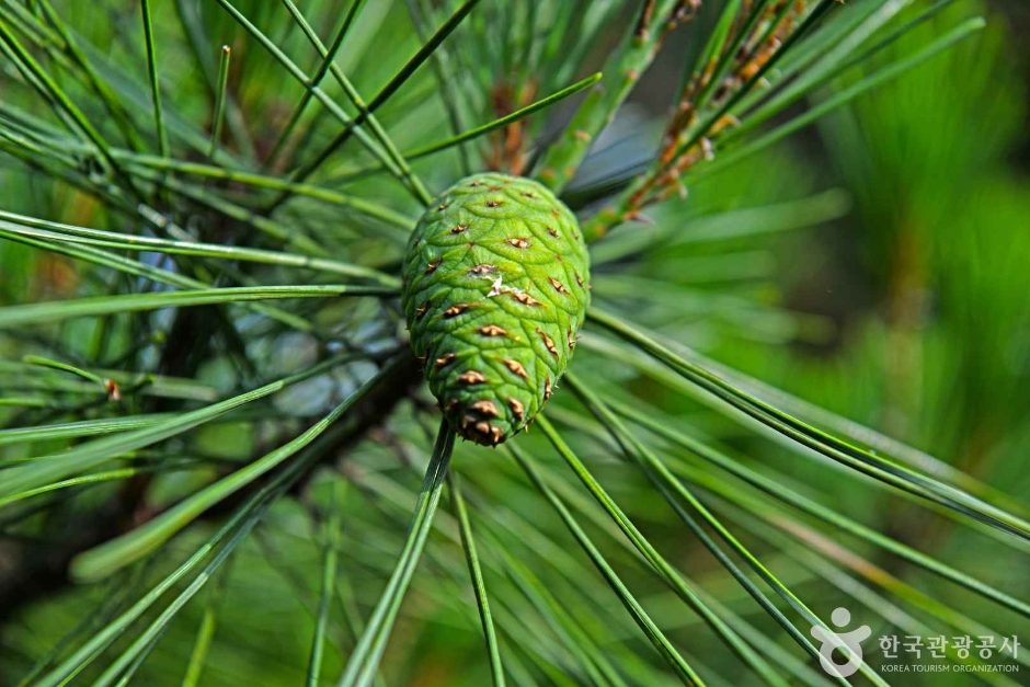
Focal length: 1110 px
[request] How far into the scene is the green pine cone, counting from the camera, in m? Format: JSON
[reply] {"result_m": 0.174}
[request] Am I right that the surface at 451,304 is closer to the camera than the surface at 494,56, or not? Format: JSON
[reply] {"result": true}
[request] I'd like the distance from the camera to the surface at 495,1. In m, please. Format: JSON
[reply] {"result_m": 0.241}
